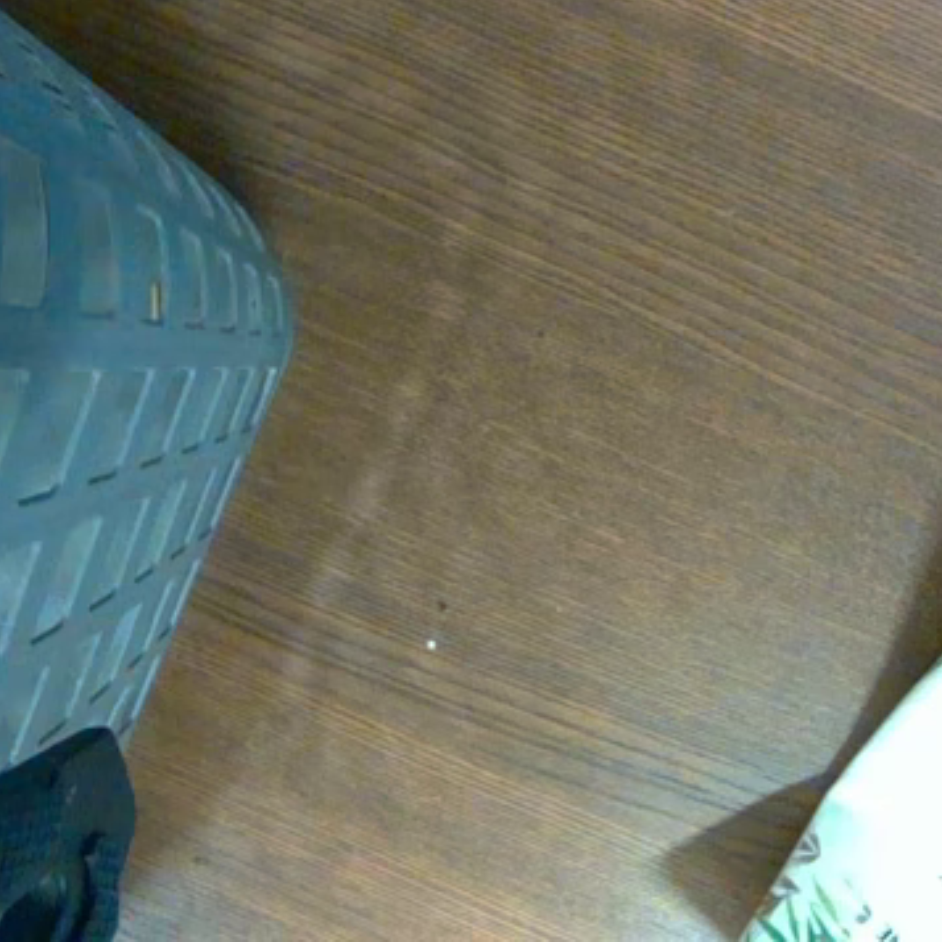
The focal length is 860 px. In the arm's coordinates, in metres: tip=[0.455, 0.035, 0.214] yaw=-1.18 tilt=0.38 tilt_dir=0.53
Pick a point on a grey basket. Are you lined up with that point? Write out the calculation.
Grey basket: at (3, 323)
Going straight down, the gripper lands at: (589, 513)
Offset right in the image ~ -0.083 m
Offset up in the image ~ 0.051 m
Image right, in the arm's axes = (cos(yaw), sin(yaw)) = (cos(-1.18), sin(-1.18)) = (0.381, -0.925)
Image up, in the arm's axes = (-sin(yaw), cos(yaw)) = (0.925, 0.381)
Move = offset right * image right + offset up * image up = -0.083 * (0.381, -0.925) + 0.051 * (0.925, 0.381) = (0.016, 0.096) m
New position = tip + move = (0.455, 0.035) + (0.016, 0.096) = (0.471, 0.131) m
Distance to move = sqrt(0.016**2 + 0.096**2) = 0.097 m
Lined up (within 0.02 m)? 0.097 >= 0.02, so no
